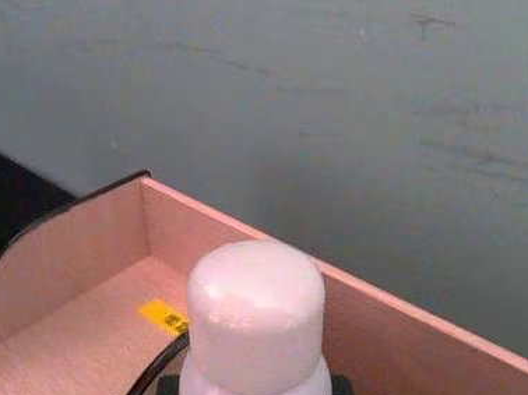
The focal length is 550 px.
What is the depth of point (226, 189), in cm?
41.5
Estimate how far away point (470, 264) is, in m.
0.30
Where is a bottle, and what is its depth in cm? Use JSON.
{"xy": [254, 380], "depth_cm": 12.6}
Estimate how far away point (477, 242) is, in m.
0.29
